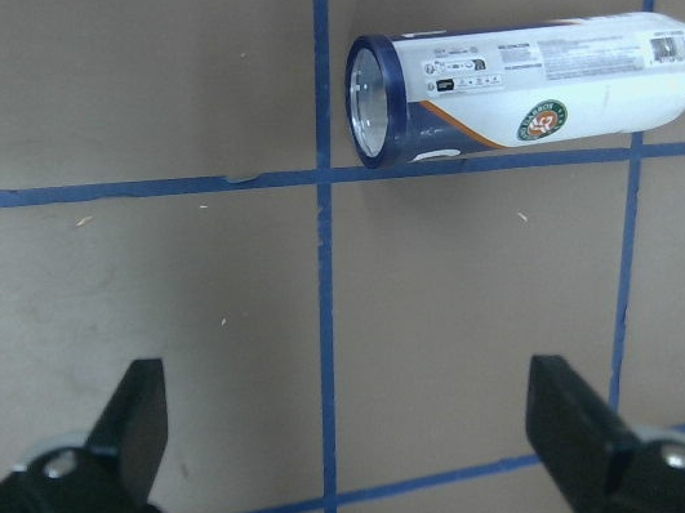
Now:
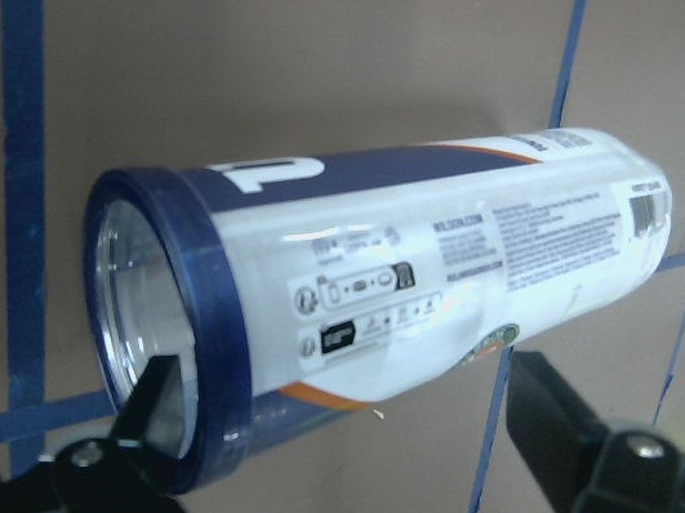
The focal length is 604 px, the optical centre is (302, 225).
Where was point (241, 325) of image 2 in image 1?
[402, 75]
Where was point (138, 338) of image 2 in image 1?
[367, 119]
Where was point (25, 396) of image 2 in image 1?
[323, 162]
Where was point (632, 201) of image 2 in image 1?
[653, 41]
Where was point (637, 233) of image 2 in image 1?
[658, 59]
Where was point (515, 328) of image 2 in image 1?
[561, 105]
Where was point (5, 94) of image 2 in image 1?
[313, 26]
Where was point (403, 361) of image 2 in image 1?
[484, 106]
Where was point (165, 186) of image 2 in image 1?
[373, 37]
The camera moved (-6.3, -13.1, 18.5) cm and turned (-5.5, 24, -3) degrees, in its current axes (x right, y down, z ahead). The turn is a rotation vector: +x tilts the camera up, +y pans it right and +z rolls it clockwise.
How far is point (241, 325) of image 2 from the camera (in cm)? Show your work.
Match in image 1: (402, 75)
Lens distortion: small
With the camera's turn undone = (402, 75) rotated by (5.5, -24, 3) degrees = (154, 7)
Shift in y = 7 - 325 = -318 px
Pixels from centre = 7 - 225 = -218 px
Depth = (focal length · move down - pixels from centre · move ahead) / shift = (604 · (-13.1) - (-218) · 18.5) / (-318) = (-7912.4 - (-4033)) / (-318) = -3879.4 / (-318) = 12.2 cm
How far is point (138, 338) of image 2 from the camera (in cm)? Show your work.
Match in image 1: (367, 119)
Lens distortion: small
With the camera's turn undone = (367, 119) rotated by (5.5, -24, 3) degrees = (114, 48)
Shift in y = 48 - 338 = -290 px
Pixels from centre = 48 - 225 = -177 px
Depth = (focal length · move down - pixels from centre · move ahead) / shift = (604 · (-13.1) - (-177) · 18.5) / (-290) = (-7912.4 - (-3274.5)) / (-290) = -4637.9 / (-290) = 16.0 cm
